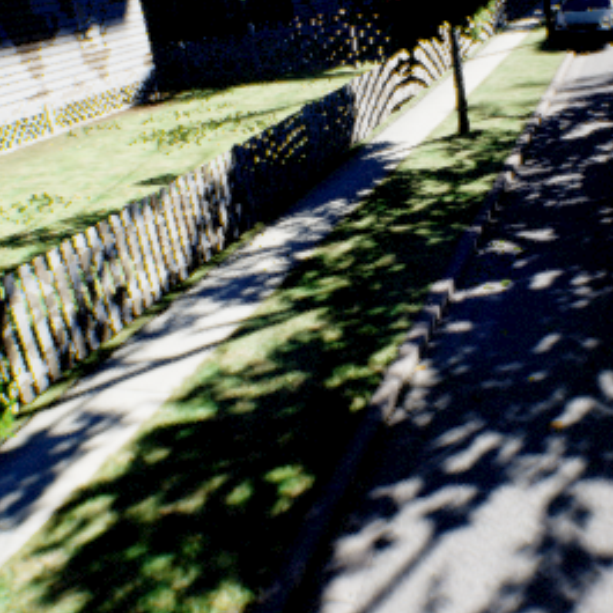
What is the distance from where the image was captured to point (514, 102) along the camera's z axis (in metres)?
15.6

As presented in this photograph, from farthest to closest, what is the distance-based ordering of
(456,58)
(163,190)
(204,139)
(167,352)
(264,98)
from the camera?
(264,98), (204,139), (456,58), (163,190), (167,352)

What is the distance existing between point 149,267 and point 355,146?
21.4 feet

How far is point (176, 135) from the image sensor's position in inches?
733

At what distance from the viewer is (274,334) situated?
790 cm

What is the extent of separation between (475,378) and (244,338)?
251 centimetres

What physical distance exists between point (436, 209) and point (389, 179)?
6.22ft

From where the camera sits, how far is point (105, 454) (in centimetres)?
659

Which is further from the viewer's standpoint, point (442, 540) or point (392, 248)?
point (392, 248)

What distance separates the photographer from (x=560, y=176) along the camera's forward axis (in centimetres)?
1103

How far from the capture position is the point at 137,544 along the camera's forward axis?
5.53m

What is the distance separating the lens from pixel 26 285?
24.8 feet

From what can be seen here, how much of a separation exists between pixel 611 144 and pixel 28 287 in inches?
373

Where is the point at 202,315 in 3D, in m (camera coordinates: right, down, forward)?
(-1.14, 0.04, 8.65)

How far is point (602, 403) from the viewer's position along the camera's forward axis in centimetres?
596

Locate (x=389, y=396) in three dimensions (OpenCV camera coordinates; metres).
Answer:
(0.74, 0.73, 6.47)

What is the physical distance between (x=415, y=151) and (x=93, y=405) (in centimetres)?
813

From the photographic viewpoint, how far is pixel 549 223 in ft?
31.1

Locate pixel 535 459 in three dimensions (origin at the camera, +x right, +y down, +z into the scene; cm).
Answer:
(171, 110, 557)

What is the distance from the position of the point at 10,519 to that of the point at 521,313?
4830 millimetres

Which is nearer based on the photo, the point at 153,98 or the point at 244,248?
the point at 244,248

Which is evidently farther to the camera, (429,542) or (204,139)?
(204,139)

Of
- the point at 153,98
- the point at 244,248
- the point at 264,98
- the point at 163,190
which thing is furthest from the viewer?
the point at 153,98
